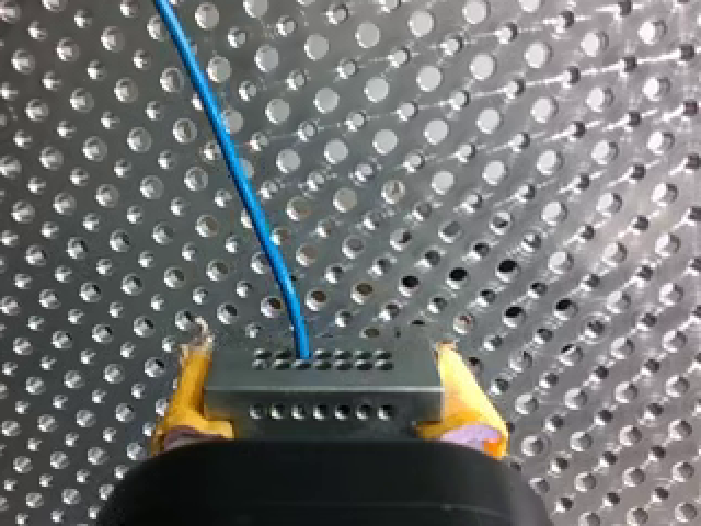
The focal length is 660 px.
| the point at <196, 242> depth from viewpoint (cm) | 28 |
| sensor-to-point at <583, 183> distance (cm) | 27 |
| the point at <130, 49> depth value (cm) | 26 |
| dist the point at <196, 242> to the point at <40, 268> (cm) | 7 |
